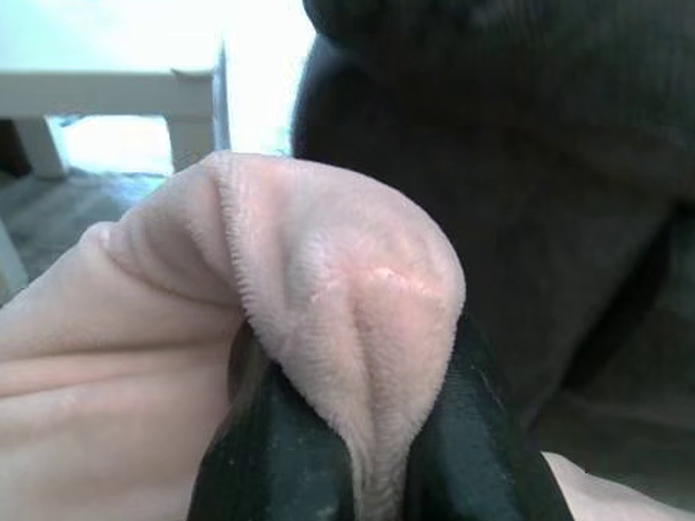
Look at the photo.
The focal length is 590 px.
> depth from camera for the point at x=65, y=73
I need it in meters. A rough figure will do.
Roughly 0.53 m from the viewpoint.
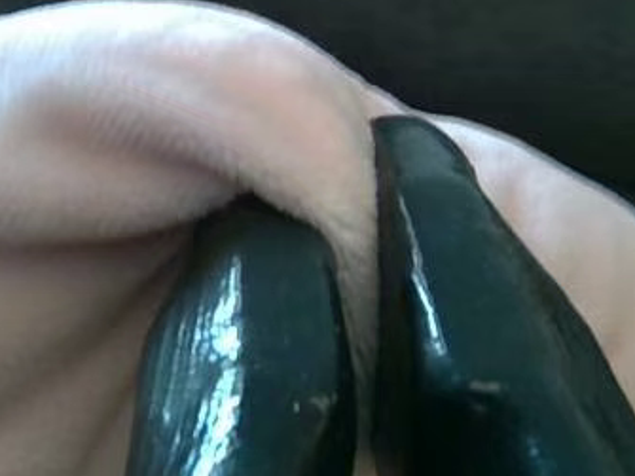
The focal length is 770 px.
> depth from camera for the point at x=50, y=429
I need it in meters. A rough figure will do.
Roughly 0.08 m from the viewpoint.
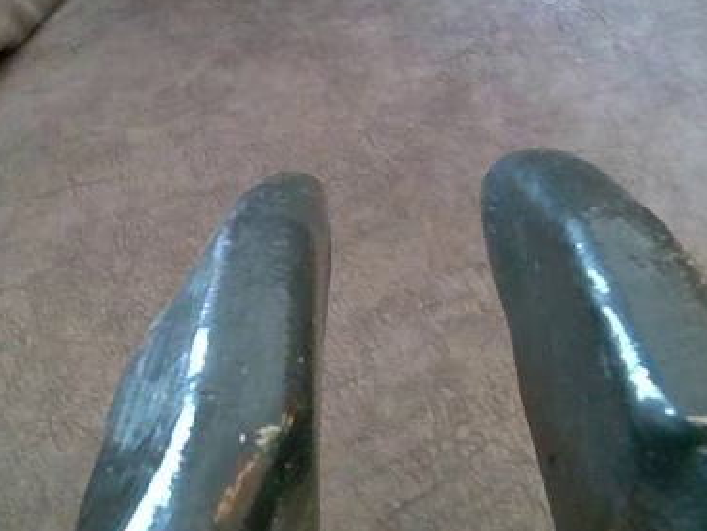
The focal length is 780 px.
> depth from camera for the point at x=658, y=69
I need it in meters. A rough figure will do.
Roughly 0.33 m from the viewpoint.
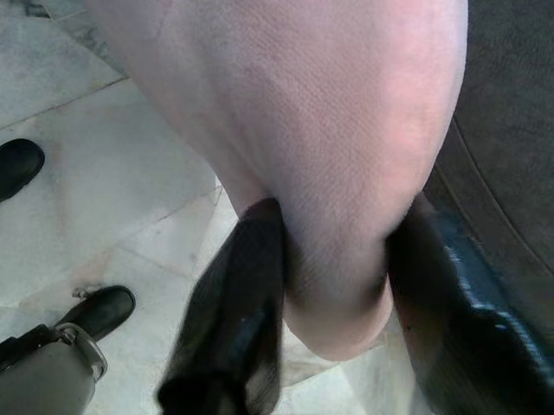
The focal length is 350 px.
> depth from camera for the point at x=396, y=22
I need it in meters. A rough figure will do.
Roughly 0.06 m from the viewpoint.
